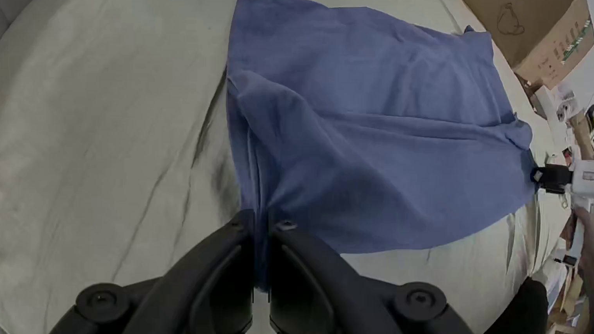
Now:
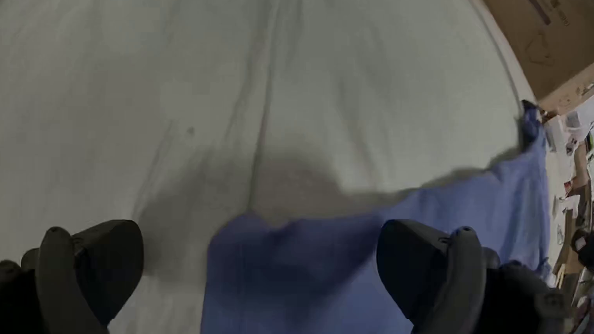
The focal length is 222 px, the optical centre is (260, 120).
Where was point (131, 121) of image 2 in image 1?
[185, 23]
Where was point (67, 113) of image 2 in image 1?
[154, 23]
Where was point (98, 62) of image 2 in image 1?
[169, 8]
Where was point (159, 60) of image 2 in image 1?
[197, 7]
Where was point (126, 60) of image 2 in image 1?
[182, 7]
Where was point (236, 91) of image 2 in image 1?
[228, 15]
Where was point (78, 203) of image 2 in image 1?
[158, 47]
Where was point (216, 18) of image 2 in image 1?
out of view
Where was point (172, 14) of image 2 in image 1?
out of view
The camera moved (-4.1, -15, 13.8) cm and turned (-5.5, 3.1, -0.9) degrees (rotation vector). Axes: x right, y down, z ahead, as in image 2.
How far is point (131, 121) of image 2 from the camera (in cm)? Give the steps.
Same point in image 1: (185, 23)
Lens distortion: too large to triangulate
Depth by eye ~ 10.0 cm
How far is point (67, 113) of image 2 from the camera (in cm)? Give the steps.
Same point in image 1: (154, 23)
Lens distortion: too large to triangulate
Depth by eye ~ 9.4 cm
